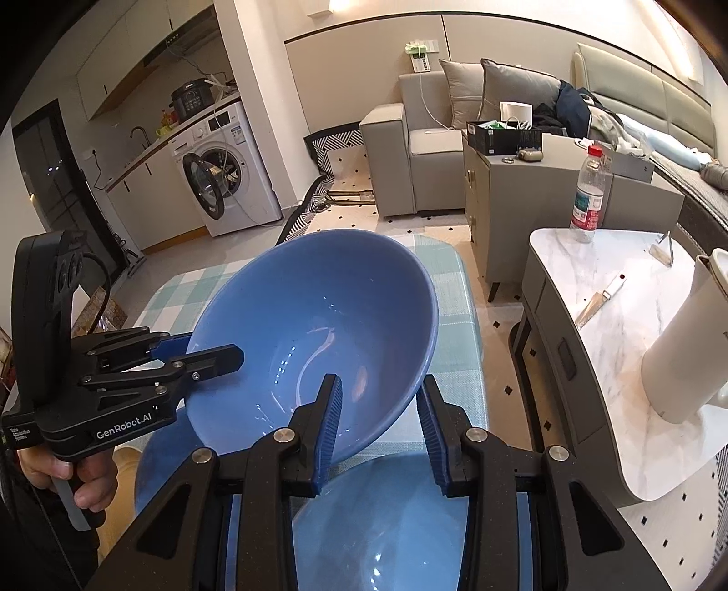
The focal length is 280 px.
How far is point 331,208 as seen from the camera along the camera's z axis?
1.61 metres

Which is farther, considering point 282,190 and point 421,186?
point 282,190

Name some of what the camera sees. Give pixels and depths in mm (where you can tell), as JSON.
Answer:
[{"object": "white kettle", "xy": [687, 346]}, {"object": "knife", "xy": [599, 303], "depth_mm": 381}, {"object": "water bottle", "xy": [589, 196]}, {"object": "blue dish", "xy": [391, 532], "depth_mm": 161}, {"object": "white marble table", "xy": [614, 318], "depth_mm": 357}]

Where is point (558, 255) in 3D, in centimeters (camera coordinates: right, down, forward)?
(37.8, -12.3, 48.5)

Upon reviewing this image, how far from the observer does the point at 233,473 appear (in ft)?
0.21

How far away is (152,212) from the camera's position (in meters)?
1.68

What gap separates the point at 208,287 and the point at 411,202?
1058 millimetres

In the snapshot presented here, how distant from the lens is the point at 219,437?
0.13 meters

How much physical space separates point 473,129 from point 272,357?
2.342 ft

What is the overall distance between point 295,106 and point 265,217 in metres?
0.82

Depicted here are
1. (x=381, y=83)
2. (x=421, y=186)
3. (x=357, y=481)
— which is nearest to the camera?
(x=357, y=481)

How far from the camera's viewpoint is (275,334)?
0.695 feet

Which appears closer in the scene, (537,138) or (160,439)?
(160,439)

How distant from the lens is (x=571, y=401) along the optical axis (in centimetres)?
38.8

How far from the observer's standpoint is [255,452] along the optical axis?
68 millimetres

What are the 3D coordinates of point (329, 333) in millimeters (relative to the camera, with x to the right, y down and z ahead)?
(-37, 15, 215)

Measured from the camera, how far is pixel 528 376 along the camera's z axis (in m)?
0.69

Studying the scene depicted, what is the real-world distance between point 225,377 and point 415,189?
125.2 centimetres
